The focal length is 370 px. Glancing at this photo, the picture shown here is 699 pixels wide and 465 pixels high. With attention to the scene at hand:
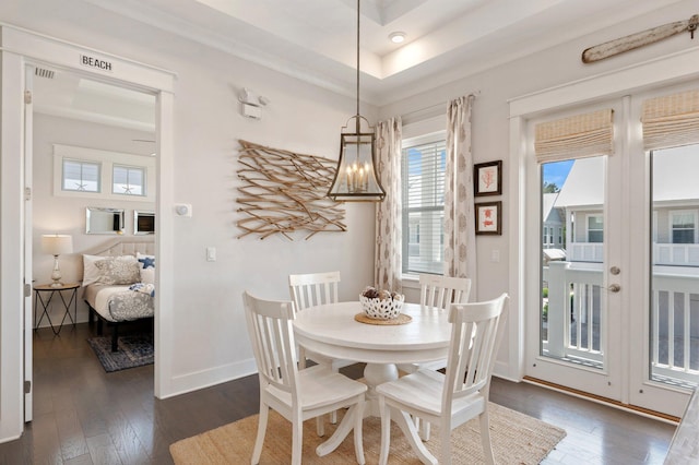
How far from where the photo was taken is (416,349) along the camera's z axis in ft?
6.17

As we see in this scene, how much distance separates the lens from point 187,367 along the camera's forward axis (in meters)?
3.04

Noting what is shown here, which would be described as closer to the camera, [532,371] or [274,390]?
[274,390]

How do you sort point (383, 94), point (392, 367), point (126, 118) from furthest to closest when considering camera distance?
point (126, 118) → point (383, 94) → point (392, 367)

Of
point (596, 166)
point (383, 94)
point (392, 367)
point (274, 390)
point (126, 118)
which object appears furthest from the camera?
point (126, 118)

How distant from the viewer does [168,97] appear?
2.92 meters

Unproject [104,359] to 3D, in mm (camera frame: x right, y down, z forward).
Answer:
(-2472, 1283, 3764)

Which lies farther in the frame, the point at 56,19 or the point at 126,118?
the point at 126,118

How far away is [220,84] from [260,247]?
1.47 metres

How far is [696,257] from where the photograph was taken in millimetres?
2527

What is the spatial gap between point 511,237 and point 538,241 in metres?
0.23

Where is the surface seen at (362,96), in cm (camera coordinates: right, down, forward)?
(15, -158, 432)

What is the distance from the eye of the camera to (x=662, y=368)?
2643mm

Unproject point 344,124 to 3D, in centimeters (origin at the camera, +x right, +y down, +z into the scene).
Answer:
(-6, -120, 418)

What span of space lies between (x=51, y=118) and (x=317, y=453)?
5754mm

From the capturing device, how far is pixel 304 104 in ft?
12.5

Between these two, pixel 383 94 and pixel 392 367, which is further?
pixel 383 94

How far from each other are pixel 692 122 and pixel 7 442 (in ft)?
15.6

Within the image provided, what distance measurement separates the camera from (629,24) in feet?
8.77

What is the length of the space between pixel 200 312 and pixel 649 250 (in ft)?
11.4

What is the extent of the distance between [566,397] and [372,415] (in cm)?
158

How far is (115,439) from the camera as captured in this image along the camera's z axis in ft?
7.58

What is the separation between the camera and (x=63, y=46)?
246cm
